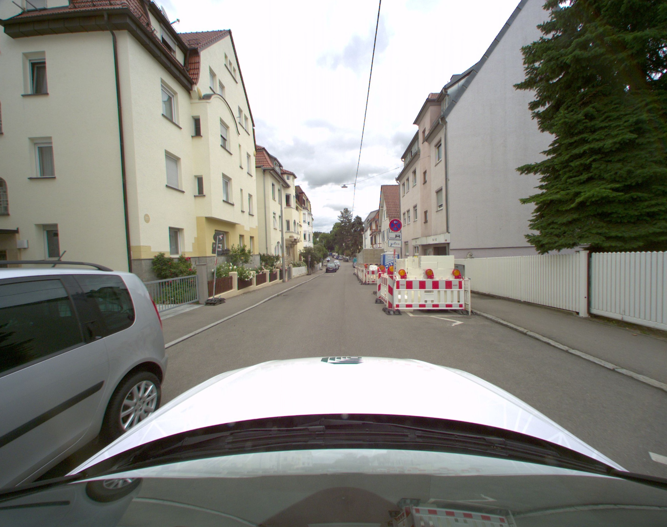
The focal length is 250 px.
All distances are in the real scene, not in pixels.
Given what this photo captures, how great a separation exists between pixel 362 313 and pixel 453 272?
27.1 feet

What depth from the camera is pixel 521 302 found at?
843 cm

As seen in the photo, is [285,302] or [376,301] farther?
[285,302]

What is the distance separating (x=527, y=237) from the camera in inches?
284

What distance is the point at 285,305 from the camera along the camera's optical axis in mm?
9967

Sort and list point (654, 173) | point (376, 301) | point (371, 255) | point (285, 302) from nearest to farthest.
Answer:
point (654, 173) → point (376, 301) → point (285, 302) → point (371, 255)

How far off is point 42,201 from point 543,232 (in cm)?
1793

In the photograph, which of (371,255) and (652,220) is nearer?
(652,220)

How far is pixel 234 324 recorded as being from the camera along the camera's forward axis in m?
6.92

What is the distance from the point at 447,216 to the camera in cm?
1418

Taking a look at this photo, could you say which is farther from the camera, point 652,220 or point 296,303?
point 296,303

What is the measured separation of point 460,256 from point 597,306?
8.01 metres

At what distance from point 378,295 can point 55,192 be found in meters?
13.5

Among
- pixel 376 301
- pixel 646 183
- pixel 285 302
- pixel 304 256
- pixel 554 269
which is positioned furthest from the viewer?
pixel 304 256

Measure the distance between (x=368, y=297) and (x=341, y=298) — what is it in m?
1.25

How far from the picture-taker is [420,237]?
17.0m

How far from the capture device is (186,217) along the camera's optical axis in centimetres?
1283

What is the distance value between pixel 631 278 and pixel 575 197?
8.05 ft

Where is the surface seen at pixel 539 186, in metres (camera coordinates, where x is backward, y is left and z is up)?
(-8.63, -6.96, 2.57)

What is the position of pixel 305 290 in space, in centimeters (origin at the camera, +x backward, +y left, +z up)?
(-1557, 203, -174)

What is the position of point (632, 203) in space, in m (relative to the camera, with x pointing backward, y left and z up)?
(-5.83, -6.88, 1.36)

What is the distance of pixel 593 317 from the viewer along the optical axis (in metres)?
6.26

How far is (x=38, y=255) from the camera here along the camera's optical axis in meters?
10.0
